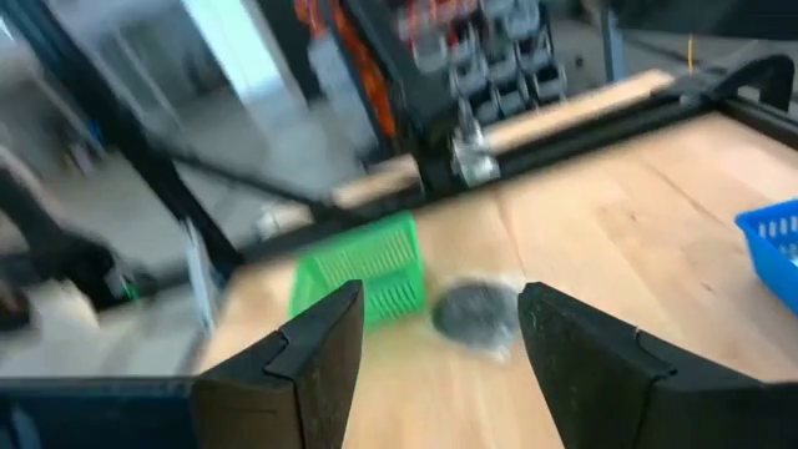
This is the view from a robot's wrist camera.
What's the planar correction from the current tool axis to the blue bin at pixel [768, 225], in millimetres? Right 268 millimeters / down 49 millimeters
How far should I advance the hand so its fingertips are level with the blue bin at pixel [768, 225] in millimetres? 190 millimeters
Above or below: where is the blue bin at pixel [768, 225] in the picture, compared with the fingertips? Above
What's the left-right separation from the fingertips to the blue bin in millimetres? Right 268 millimeters
